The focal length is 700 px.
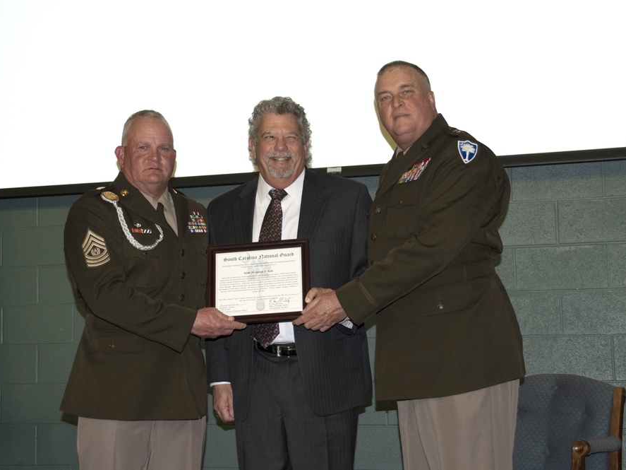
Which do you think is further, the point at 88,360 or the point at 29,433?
the point at 29,433

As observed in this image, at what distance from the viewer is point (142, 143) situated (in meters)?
2.95

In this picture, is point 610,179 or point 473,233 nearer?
point 473,233

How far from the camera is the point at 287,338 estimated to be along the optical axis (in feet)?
8.96

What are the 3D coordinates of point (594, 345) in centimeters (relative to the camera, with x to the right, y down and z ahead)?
(135, 53, 337)

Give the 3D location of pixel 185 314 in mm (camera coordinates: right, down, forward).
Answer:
(-489, 304, 2702)

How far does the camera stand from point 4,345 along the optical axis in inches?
161

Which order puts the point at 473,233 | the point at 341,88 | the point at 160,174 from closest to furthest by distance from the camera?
1. the point at 473,233
2. the point at 160,174
3. the point at 341,88

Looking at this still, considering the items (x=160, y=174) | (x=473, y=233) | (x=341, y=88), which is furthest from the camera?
(x=341, y=88)

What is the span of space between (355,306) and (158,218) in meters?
0.93

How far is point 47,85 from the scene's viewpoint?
13.1 feet

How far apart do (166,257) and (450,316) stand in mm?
1161

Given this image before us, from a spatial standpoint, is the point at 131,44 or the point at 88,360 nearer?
the point at 88,360

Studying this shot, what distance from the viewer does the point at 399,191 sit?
2.65 meters

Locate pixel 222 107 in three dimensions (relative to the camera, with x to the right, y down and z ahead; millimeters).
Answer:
(-483, -679, 3753)

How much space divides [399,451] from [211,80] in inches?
86.2

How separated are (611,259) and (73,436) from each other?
9.99 feet

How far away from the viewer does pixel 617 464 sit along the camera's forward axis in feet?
8.95

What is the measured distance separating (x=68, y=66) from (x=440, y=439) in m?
2.92

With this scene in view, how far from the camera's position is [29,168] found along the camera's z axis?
13.1ft

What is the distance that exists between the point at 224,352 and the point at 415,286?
90 cm

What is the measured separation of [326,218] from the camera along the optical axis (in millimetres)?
2803

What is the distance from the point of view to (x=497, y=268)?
3.52 meters
